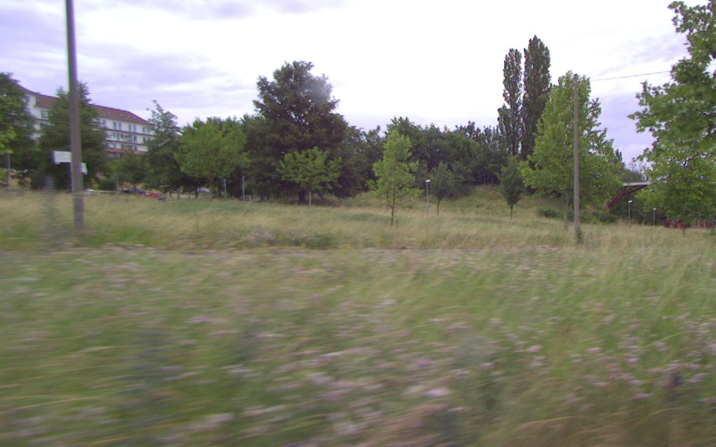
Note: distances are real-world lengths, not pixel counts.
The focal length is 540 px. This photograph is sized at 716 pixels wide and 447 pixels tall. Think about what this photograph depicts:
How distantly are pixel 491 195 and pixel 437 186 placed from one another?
72.7ft

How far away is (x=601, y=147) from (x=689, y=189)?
14.4m

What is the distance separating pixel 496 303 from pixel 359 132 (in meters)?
74.5

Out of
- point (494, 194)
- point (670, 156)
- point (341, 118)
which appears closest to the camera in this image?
point (670, 156)

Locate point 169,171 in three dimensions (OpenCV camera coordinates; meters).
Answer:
(-20.72, -5.63, 63.56)

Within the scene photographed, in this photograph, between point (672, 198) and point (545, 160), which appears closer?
point (545, 160)

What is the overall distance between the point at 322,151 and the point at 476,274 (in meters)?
45.5

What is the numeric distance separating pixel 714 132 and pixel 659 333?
12650mm

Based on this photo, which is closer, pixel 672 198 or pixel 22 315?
pixel 22 315

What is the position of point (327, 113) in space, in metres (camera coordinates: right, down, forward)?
(-2.97, -10.89, 56.59)

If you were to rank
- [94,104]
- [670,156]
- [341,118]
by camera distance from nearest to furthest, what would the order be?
[670,156]
[341,118]
[94,104]

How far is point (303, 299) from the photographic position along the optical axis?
11.1 ft

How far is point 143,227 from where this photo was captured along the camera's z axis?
22872 millimetres

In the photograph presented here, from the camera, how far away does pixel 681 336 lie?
3.57 m

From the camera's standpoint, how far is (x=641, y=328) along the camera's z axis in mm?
3922

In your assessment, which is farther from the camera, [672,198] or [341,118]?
[341,118]

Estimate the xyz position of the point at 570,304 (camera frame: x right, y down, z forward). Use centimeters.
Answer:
(167, 61, 406)

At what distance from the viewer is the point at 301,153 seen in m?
49.5

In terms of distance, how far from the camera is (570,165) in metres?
36.1

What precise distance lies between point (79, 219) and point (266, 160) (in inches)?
1372

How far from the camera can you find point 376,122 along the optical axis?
79679 mm

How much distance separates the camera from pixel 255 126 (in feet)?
182

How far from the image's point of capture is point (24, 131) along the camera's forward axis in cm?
5271
